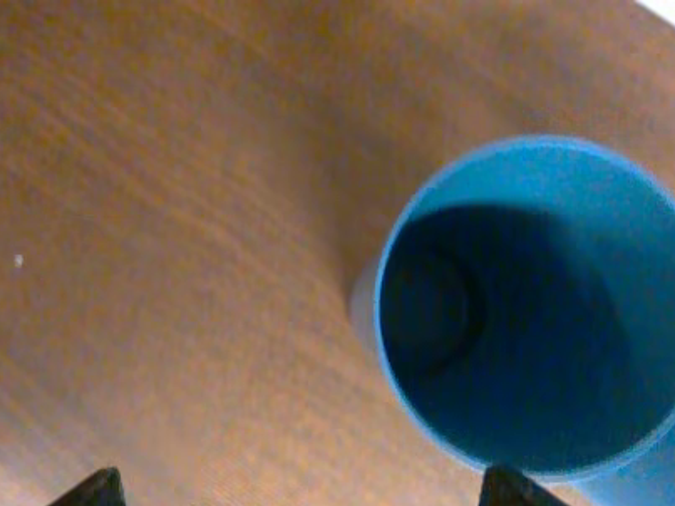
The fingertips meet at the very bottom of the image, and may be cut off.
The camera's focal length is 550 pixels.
Input: In the left-right direction, how far is the blue cup located at (533, 304) from the fingers in m?
Output: 0.104 m right.
Input: How deep is the blue cup located at (533, 304) relative to the fingertips, in the gripper's pointing direction in m?
Output: 0.156 m.
